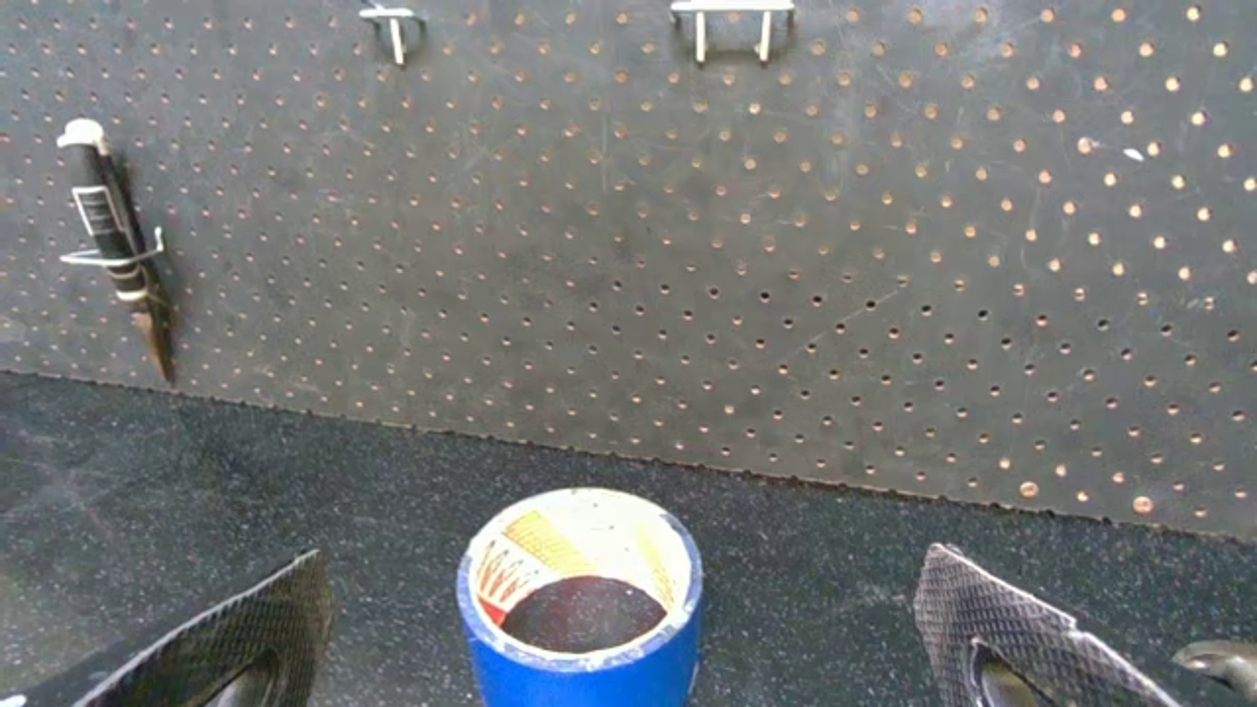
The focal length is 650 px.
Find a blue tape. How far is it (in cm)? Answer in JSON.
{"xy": [639, 676], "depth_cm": 21.0}
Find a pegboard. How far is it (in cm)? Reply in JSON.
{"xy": [861, 264], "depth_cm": 31.3}
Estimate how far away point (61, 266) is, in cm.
43.3
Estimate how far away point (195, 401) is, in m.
0.441
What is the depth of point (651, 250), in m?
0.335
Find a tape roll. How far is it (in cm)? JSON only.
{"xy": [578, 533], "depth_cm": 27.8}
